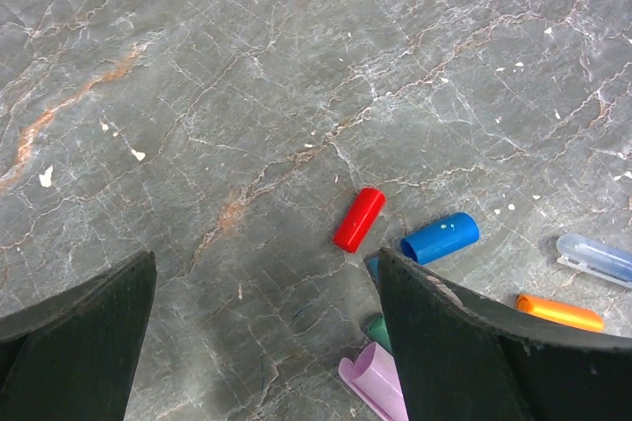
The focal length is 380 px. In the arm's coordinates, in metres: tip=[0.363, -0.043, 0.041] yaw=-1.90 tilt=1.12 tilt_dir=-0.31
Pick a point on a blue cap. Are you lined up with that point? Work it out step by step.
Blue cap: pixel (449, 234)
Where the gripper would land, going straight down: (270, 266)
Error right in the image ≈ 0.080 m
Error up in the image ≈ 0.011 m
Image right, in the arm's axes = (cos(yaw), sin(yaw)) = (cos(-1.90), sin(-1.90)) = (-0.323, -0.946)
Image up, in the arm's axes = (-sin(yaw), cos(yaw)) = (0.946, -0.323)
Move = error right × image right + error up × image up = 0.080 × (-0.323, -0.946) + 0.011 × (0.946, -0.323) = (-0.015, -0.079) m
Target = tip + move = (0.363, -0.043) + (-0.015, -0.079) = (0.348, -0.122) m
Length of the move = √((-0.015)² + (-0.079)²) = 0.080 m
Lined up (within 0.02 m)? 0.080 ≥ 0.02, so no
